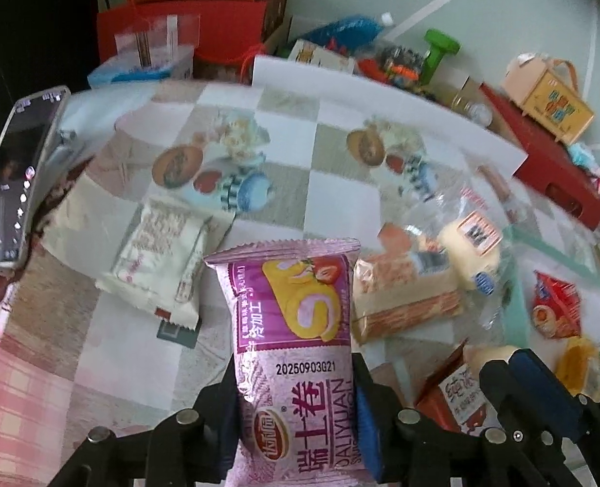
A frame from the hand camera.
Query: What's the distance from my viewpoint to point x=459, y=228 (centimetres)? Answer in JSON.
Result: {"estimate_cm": 20.5}
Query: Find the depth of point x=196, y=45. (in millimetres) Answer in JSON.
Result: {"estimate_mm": 381}
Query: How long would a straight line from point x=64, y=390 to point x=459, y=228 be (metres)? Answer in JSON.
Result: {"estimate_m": 0.284}
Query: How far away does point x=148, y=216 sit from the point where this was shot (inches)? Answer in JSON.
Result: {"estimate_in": 6.9}
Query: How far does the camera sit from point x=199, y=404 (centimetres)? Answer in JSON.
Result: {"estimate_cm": 7.9}
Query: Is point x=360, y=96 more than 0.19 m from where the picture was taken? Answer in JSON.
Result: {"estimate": true}
